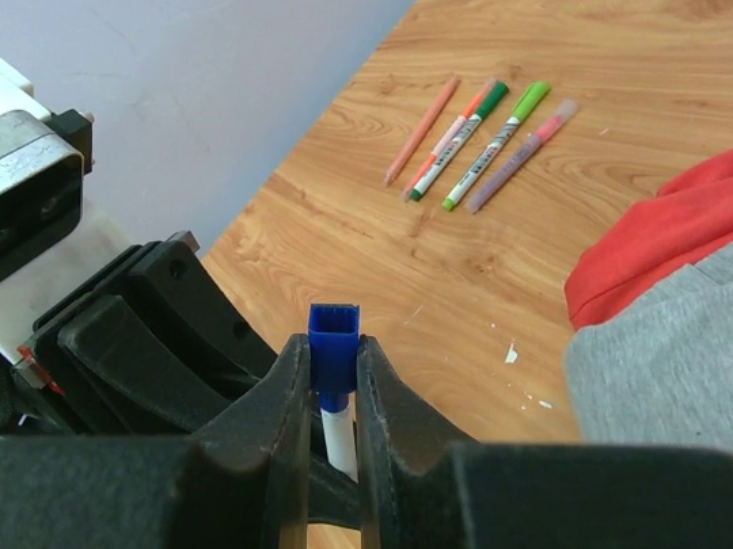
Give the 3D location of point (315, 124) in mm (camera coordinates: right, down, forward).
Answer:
(-71, -210, 734)

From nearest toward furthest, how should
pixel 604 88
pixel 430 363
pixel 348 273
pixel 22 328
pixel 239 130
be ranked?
pixel 22 328, pixel 430 363, pixel 604 88, pixel 348 273, pixel 239 130

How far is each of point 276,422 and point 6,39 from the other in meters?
0.68

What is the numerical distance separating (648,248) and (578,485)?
0.30 m

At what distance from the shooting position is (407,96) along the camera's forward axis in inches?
24.25

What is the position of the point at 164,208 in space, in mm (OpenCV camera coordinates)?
(-281, -93, 721)

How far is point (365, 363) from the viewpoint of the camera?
0.12 m

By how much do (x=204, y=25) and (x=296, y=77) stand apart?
14.4 cm

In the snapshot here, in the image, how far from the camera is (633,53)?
43.5cm

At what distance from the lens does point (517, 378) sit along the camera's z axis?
33.5 cm

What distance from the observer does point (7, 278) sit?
0.16 metres

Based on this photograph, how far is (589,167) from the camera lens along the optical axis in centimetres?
39.5

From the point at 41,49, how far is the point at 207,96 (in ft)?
0.65

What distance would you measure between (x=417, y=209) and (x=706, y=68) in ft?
0.78

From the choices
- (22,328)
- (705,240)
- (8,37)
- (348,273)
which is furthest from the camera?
(8,37)

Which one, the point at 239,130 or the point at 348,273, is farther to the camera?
the point at 239,130

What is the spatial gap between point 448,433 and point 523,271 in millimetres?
313

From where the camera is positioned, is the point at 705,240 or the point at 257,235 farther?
the point at 257,235

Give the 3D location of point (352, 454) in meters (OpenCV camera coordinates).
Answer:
(-0.005, 0.056, 0.165)

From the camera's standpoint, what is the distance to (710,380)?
238 mm

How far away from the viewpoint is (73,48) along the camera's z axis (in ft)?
1.98

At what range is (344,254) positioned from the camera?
521mm

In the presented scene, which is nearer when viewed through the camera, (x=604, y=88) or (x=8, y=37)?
(x=604, y=88)
